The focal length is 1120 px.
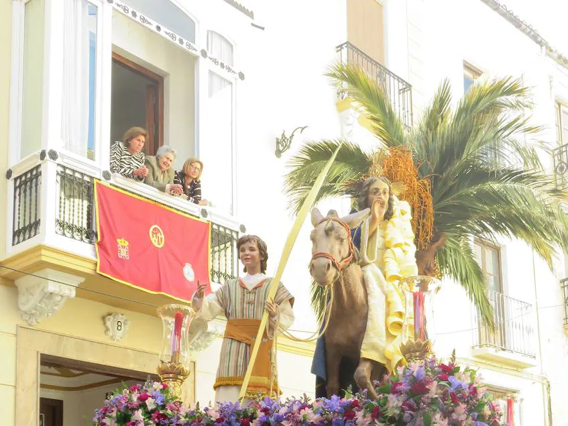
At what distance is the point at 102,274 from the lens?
1145 cm

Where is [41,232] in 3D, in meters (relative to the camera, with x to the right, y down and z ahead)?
(-2.42, 0.19, 11.16)

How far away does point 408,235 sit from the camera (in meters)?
8.84

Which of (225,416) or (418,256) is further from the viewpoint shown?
(418,256)

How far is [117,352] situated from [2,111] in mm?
2931

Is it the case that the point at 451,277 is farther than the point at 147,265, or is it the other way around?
the point at 451,277

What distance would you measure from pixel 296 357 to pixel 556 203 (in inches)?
157

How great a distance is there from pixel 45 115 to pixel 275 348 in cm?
486

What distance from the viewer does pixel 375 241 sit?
8570 millimetres

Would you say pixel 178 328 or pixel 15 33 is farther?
pixel 15 33

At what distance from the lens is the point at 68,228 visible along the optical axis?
11.4 m

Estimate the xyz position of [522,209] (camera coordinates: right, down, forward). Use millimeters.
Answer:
(2879, -40, 13482)

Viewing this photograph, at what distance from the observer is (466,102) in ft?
46.7

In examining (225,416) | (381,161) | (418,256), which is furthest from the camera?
(418,256)

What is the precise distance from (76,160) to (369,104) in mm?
4145

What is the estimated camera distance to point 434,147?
13.9m

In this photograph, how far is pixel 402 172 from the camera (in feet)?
37.1

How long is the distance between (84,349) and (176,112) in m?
3.58

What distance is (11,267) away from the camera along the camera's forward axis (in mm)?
11401

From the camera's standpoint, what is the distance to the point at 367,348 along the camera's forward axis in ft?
25.5

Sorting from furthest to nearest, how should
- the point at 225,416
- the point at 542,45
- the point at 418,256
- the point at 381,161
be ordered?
1. the point at 542,45
2. the point at 418,256
3. the point at 381,161
4. the point at 225,416

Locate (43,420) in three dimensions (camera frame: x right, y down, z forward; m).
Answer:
(-3.24, 2.80, 15.04)

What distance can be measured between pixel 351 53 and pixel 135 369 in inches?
274
